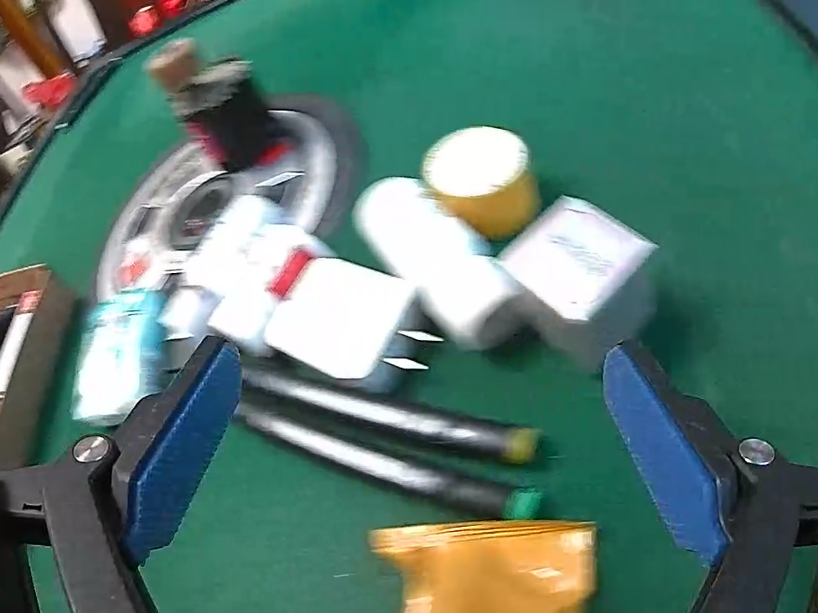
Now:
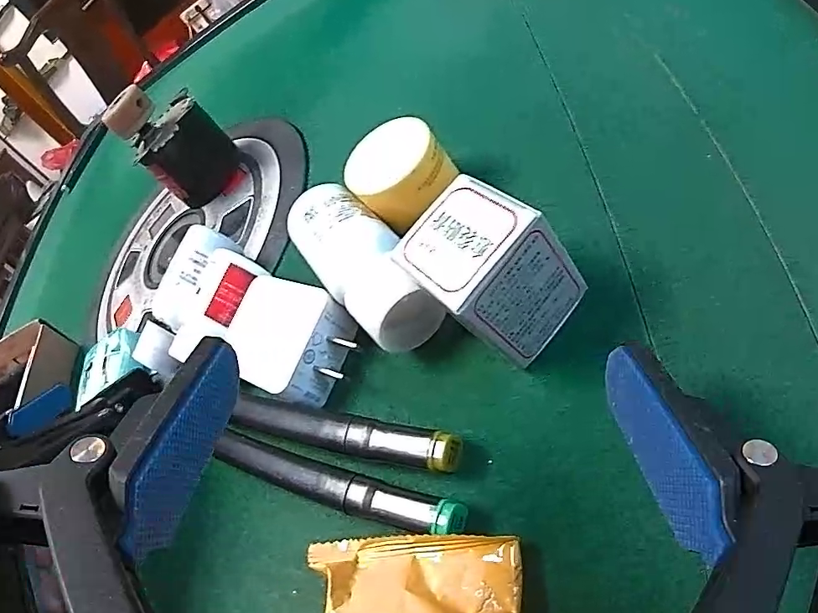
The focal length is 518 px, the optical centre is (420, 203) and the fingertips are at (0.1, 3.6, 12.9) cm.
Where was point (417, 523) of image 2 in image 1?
[490, 511]
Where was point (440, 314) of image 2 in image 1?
[527, 317]
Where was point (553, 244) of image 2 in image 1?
[650, 270]
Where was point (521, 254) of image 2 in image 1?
[632, 275]
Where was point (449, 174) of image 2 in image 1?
[533, 187]
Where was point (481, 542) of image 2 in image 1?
[562, 528]
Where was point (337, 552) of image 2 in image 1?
[409, 537]
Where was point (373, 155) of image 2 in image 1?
[460, 159]
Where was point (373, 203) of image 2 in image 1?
[458, 205]
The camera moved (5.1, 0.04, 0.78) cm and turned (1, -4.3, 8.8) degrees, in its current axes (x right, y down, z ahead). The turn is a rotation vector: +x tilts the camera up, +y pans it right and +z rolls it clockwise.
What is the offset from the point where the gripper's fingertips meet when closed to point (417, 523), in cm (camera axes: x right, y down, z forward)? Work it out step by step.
In image 1: (490, 511)
Lens distortion: too large to triangulate
Estimated depth ≈ 13.4 cm
Right of the camera ≈ -0.1 cm
Down from the camera ≈ 9.6 cm
From the fingertips = (right, down, depth) - fingertips = (-0.1, 9.6, 13.4) - (0.1, 3.6, 12.9) = (-0.2, 6.0, 0.5) cm
Between the fingers? no
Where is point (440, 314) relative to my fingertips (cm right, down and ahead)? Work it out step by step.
In image 1: (527, 317)
Lens distortion: small
With the camera's turn undone = (527, 317) rotated by (-1, 4.3, -8.8) degrees = (586, 308)
Shift in x = 586 - 440 = 146 px
Pixels from centre = 586 - 420 = 166 px
Depth = (focal length · move right - pixels from centre · move ahead) / shift = (518 · 5.1 - 166 · 0.78) / 146 = (2641.8 - 129.48) / 146 = 2512.32 / 146 = 17.2 cm
Right of the camera = (x - centre x) · depth / focal length = (440 - 420) · 17.2 / 518 = 0.7 cm
Down from the camera = (y - centre y) · depth / focal length = (314 - 203) · 17.2 / 518 = 3.7 cm
From the fingertips = (right, down, depth) - fingertips = (0.7, 3.7, 17.2) - (0.1, 3.6, 12.9) = (0.6, 0.1, 4.3) cm
Between the fingers? no
